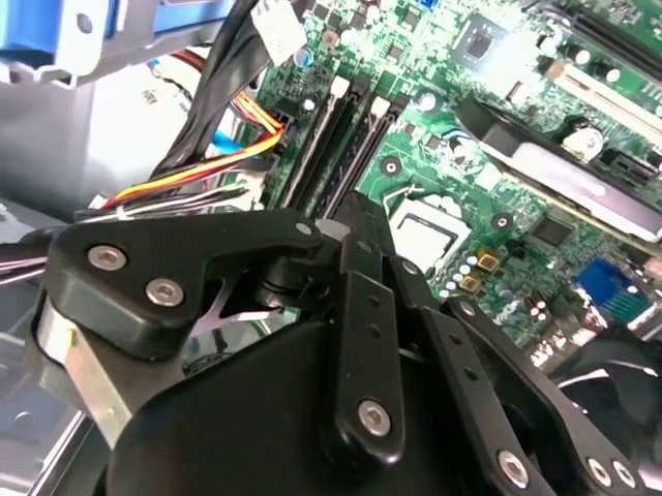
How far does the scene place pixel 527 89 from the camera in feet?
0.66

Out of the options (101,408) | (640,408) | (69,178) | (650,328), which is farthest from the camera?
(69,178)

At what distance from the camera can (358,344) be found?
0.08m

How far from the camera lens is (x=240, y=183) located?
208 millimetres

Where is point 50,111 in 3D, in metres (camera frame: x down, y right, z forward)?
(-0.079, -0.164, 0.238)

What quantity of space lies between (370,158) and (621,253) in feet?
0.54

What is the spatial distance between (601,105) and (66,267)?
0.725 feet

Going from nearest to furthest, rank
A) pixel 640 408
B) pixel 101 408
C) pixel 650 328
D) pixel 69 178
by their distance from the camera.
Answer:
pixel 101 408 < pixel 640 408 < pixel 650 328 < pixel 69 178

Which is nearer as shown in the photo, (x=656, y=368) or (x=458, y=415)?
(x=458, y=415)

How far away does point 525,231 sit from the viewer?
0.24m

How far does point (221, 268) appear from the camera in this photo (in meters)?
0.09

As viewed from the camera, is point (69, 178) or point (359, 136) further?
point (69, 178)

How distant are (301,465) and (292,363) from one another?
20 mm

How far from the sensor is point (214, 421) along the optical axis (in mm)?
58

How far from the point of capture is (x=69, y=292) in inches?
2.67

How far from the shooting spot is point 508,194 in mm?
231

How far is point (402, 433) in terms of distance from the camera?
6.3cm

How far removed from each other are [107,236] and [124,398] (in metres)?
0.03

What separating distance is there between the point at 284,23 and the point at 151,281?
94 mm

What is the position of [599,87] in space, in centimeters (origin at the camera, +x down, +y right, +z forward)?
(-7.2, 12.3, 18.4)

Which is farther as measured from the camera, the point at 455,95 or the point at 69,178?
the point at 69,178

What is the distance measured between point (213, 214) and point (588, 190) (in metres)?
0.14

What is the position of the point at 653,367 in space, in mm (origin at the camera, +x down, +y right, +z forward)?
(58, 153, 191)
